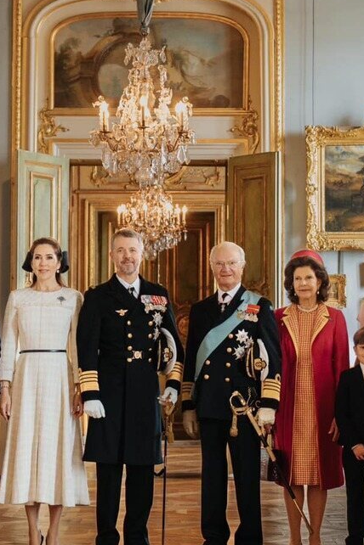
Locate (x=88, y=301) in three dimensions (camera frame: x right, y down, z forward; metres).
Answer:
(-0.46, 0.15, 6.73)

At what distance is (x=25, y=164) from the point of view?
42.2 ft

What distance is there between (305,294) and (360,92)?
702 centimetres

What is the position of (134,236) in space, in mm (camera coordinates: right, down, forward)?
(-236, -182, 6738)

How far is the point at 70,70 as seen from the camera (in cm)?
1365

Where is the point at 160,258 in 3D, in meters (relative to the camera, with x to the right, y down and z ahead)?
(-0.24, -0.16, 15.07)

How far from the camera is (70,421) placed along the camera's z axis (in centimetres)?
674

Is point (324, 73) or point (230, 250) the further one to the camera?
point (324, 73)

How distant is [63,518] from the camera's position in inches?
343

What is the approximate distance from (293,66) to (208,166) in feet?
4.42

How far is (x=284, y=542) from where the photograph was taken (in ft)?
24.7

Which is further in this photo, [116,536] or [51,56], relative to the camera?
[51,56]

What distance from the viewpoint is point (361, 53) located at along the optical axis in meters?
13.4

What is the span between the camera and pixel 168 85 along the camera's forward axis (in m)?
13.6

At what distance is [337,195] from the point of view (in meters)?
13.3

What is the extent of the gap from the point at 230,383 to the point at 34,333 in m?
1.01

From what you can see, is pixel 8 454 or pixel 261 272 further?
pixel 261 272

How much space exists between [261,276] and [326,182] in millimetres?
1167

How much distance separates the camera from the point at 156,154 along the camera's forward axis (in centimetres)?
1162

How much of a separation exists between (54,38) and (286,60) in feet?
7.76

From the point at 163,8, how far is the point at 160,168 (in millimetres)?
2572
